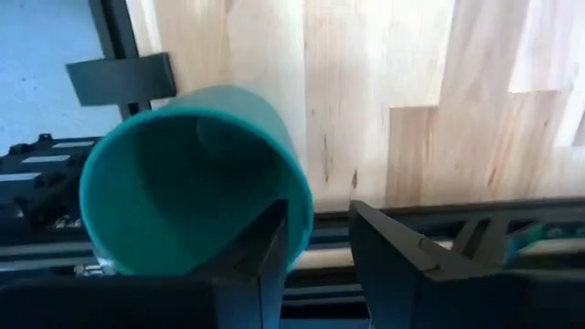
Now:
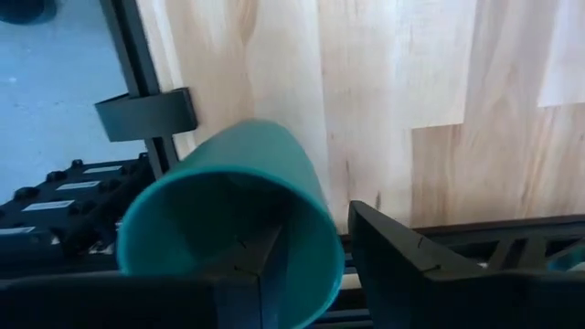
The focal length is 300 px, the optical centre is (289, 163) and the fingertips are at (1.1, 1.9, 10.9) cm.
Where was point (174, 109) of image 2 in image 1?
[152, 73]
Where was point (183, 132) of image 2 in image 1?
[161, 98]
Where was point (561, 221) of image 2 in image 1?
[522, 204]
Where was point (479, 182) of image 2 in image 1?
[451, 165]
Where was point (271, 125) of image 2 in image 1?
[251, 93]
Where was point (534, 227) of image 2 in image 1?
[498, 209]
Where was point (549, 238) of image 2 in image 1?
[511, 219]
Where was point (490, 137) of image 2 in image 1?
[463, 121]
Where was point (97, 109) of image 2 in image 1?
[68, 70]
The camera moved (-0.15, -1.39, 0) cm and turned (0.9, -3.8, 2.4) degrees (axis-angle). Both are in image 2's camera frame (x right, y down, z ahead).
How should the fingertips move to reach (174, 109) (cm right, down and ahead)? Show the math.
In image 1: (152, 73)
Lens distortion: small
Corrected for the turn = (152, 73) rotated by (-0.9, 3.8, -2.4) degrees = (173, 86)
Shift in y = 86 - 109 = -23 px
Pixels from centre = 86 - 163 = -77 px
Depth = (focal length * move down - pixels from centre * move ahead) / shift = (300 * (-1.39) - (-77) * 0) / (-23) = (-417 - 0) / (-23) = -417 / (-23) = 18.1 cm
Right of the camera = (x - centre x) * depth / focal length = (174 - 289) * 18.1 / 300 = -6.9 cm
Down from the camera = (y - centre y) * depth / focal length = (109 - 163) * 18.1 / 300 = -3.3 cm
Offset = (right, down, depth) - fingertips = (-6.9, -3.3, 18.1) - (1.1, 1.9, 10.9) = (-8.0, -5.2, 7.2) cm
Between the fingers? no
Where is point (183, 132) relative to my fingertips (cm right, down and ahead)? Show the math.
In image 1: (161, 98)
Lens distortion: small
Corrected for the turn = (161, 98) rotated by (-0.9, 3.8, -2.4) degrees = (182, 109)
Shift in y = 109 - 132 = -23 px
Pixels from centre = 109 - 163 = -54 px
Depth = (focal length * move down - pixels from centre * move ahead) / shift = (300 * (-1.39) - (-54) * 0) / (-23) = (-417 - 0) / (-23) = -417 / (-23) = 18.1 cm
Right of the camera = (x - centre x) * depth / focal length = (183 - 289) * 18.1 / 300 = -6.4 cm
Down from the camera = (y - centre y) * depth / focal length = (132 - 163) * 18.1 / 300 = -1.9 cm
Offset = (right, down, depth) - fingertips = (-6.4, -1.9, 18.1) - (1.1, 1.9, 10.9) = (-7.5, -3.8, 7.2) cm
Between the fingers? no
